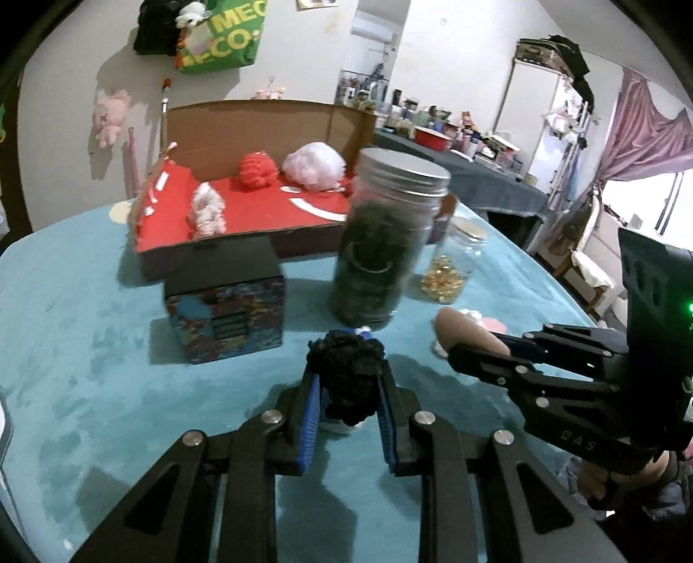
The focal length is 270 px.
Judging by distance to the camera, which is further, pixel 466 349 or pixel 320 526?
pixel 466 349

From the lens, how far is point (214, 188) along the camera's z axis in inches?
13.84

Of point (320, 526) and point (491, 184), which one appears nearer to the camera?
point (320, 526)

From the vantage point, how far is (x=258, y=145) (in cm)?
36.8

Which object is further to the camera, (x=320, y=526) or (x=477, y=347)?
(x=477, y=347)

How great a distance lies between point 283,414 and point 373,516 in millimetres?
90

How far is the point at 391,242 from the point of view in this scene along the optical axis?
0.153 m

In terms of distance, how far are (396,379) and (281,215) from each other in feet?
0.773

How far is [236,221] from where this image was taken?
0.923ft

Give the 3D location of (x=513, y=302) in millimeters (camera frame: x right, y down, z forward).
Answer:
(203, 3, 280)

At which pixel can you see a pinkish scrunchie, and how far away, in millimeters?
[208,207], 232 millimeters

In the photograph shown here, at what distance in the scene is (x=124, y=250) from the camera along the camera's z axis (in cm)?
21.5

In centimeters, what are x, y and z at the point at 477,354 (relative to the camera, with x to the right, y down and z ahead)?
(7.6, 3.1, 13.9)

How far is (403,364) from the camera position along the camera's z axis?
0.189 metres

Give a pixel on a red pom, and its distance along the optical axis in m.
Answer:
[255, 168], 0.325 m

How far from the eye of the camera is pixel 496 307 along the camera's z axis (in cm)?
26.5

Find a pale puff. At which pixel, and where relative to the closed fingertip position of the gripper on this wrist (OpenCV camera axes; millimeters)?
(313, 166), offset (-50, -235, 231)

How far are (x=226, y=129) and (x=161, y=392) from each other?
0.387 m

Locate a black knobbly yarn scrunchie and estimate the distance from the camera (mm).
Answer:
(347, 372), 103 mm

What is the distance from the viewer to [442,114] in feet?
3.839

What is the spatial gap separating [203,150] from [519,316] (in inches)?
19.87
